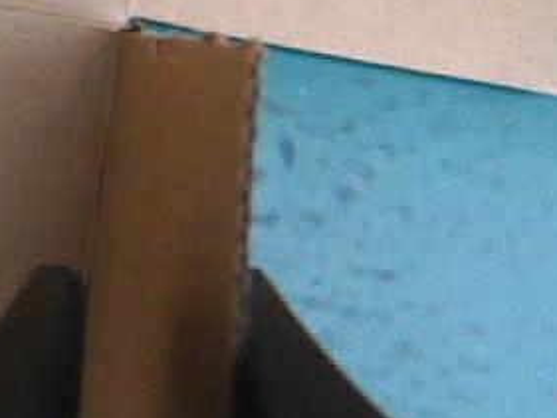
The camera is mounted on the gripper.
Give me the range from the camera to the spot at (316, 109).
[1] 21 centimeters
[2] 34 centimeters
1
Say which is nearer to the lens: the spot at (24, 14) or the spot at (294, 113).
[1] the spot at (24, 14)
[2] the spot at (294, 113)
1
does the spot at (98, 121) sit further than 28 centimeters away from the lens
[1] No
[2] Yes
1
